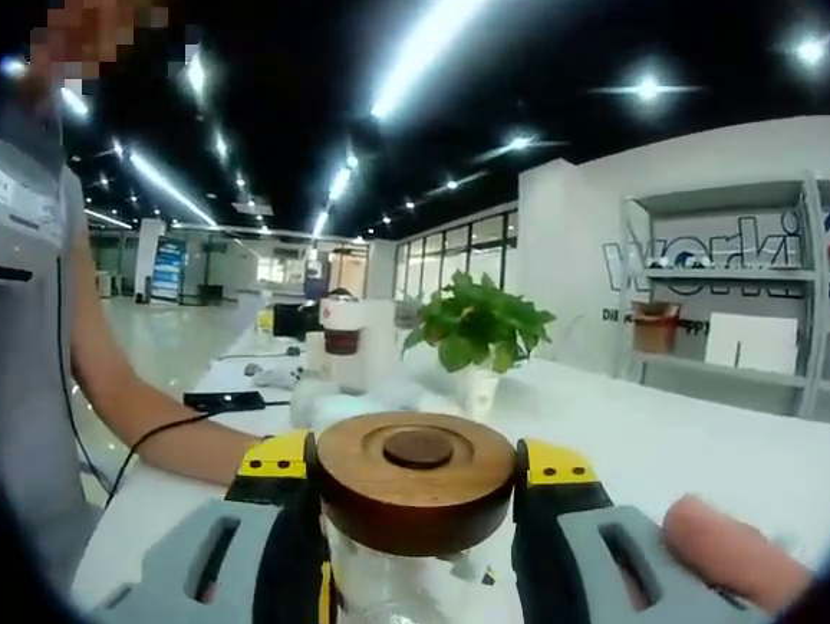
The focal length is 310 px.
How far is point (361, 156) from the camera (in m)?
3.683
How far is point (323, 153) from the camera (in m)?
3.556
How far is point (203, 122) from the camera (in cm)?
245.1
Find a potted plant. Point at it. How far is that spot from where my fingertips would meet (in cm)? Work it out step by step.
Where the fingertips would meet: at (452, 415), depth ~ 12.8 cm
Potted plant: at (483, 329), depth ~ 69.5 cm
Ahead = object depth - fingertip depth = 69.5 - 12.8 = 56.7 cm
Right of the fingertips ~ 11.9 cm
Down from the fingertips ~ 3.4 cm
Distance = sqrt(ahead**2 + right**2 + down**2) = sqrt(56.7**2 + 11.9**2 + 3.4**2) = 58.0 cm
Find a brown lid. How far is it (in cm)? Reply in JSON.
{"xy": [417, 483], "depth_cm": 8.0}
